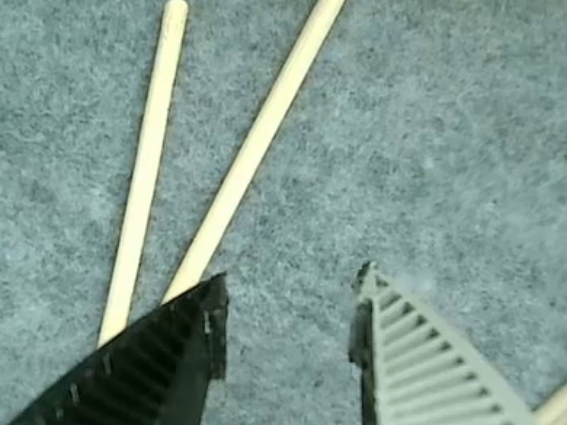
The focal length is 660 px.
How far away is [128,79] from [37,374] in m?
0.074

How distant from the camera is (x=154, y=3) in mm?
150

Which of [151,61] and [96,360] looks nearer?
[96,360]

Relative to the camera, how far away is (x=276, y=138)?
0.155 metres

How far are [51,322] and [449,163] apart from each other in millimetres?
102

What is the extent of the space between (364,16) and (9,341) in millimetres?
113

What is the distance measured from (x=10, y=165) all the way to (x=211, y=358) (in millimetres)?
68

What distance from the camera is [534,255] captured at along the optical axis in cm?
16.7

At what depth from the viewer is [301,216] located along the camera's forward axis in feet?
0.517

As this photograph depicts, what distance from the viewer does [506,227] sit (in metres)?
0.165

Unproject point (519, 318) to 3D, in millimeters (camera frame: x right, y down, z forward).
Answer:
(58, 26, 168)

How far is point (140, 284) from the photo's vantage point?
0.511 ft

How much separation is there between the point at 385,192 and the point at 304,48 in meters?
0.039

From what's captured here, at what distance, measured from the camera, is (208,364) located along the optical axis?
0.404 feet

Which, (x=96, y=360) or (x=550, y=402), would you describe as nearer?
(x=96, y=360)

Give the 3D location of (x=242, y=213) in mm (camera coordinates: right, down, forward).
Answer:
(-10, 0, 156)

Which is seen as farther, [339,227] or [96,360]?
[339,227]

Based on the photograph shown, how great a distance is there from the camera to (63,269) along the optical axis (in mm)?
154

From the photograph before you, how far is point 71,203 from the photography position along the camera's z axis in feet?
0.501

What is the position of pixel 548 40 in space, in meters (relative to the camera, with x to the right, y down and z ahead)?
(0.063, -0.041, 0.161)

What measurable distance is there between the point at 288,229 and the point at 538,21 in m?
0.077
